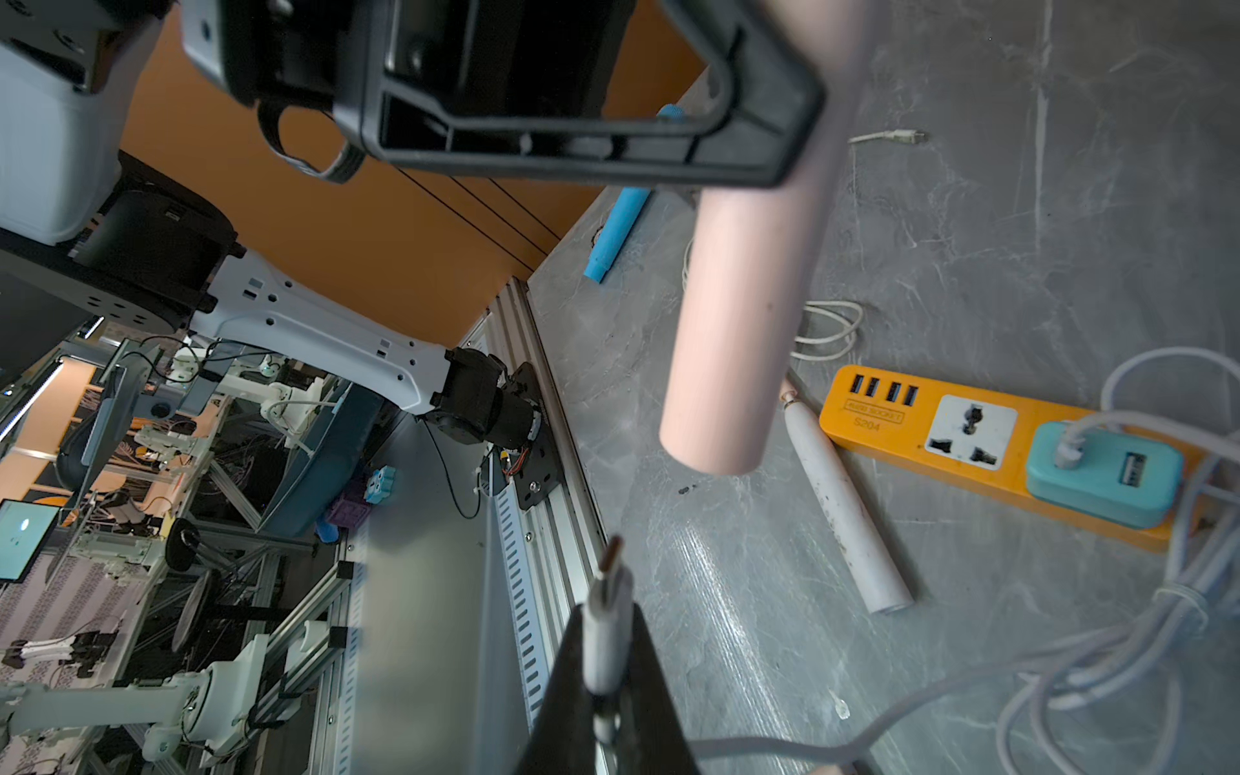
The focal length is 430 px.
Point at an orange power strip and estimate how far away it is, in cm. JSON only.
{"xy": [949, 431], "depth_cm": 25.1}
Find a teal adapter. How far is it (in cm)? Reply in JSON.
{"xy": [1121, 485], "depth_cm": 17.1}
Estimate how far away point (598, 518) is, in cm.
44.3
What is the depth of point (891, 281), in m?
0.334
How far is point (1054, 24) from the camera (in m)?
0.326
